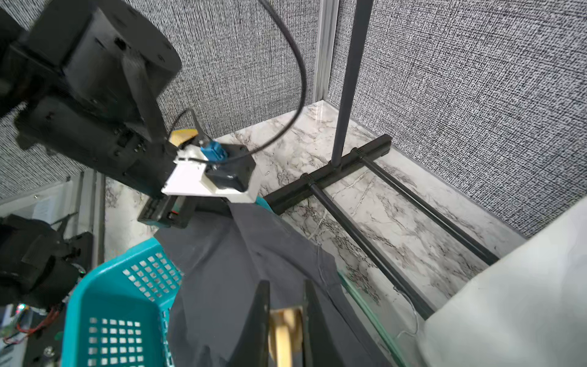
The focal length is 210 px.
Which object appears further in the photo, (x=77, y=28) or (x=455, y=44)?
(x=455, y=44)

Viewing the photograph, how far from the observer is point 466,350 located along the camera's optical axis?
0.808ft

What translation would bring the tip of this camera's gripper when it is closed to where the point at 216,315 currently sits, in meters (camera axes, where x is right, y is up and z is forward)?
(-0.078, -0.092, 0.132)

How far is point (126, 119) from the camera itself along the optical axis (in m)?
0.160

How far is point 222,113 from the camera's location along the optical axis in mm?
657

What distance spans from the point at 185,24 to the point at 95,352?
0.584m

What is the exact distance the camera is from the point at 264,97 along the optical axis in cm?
70.4

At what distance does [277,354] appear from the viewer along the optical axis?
67 millimetres

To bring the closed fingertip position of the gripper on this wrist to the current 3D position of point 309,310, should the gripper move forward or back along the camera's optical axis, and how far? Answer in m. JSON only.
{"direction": "back", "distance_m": 0.022}

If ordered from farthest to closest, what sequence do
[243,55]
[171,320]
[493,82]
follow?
1. [243,55]
2. [493,82]
3. [171,320]

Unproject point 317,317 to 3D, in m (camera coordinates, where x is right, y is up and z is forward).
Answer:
(0.011, -0.045, 0.071)

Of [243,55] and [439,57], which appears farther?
[243,55]

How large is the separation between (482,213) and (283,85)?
24.96 inches

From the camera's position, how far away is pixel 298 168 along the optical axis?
54.6cm

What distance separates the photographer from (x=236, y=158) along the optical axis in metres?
0.158

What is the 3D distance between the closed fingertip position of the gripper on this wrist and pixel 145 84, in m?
0.150

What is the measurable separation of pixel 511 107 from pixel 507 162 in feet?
0.326

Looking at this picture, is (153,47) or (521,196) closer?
(153,47)

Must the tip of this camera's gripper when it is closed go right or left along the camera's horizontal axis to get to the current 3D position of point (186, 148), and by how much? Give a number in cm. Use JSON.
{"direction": "left", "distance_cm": 9.8}

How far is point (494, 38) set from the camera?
0.372 m

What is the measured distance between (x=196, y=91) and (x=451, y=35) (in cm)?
62.0

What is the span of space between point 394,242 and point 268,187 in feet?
0.960

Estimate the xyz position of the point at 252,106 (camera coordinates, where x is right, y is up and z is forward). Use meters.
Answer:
(-0.115, 0.227, 0.699)

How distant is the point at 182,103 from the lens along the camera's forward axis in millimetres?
578

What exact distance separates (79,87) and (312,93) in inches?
28.77

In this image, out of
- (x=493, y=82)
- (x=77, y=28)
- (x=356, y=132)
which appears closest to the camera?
(x=77, y=28)

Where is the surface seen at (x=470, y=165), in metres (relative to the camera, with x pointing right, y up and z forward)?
(0.420, 0.027, 0.465)
